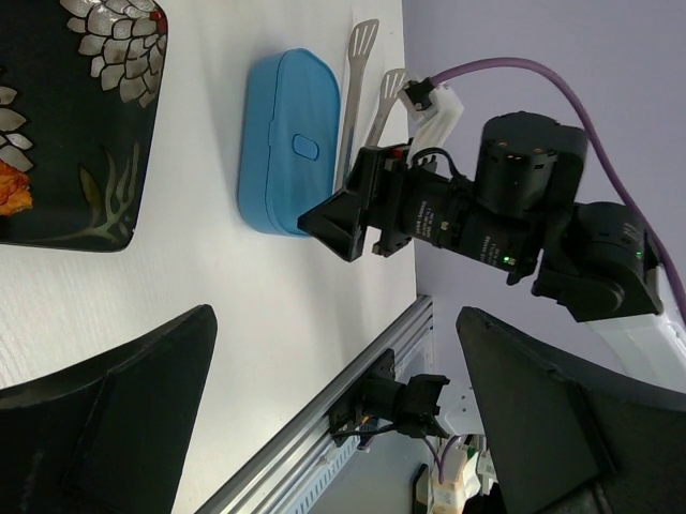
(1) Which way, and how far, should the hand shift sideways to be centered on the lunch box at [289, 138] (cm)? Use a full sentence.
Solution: The lateral shift required before the jaws line up with the lunch box at [289, 138] is 5.4 centimetres left.
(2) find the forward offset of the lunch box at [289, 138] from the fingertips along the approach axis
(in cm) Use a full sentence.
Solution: Along where the gripper points, the separation between its tips and the lunch box at [289, 138] is 27.8 centimetres.
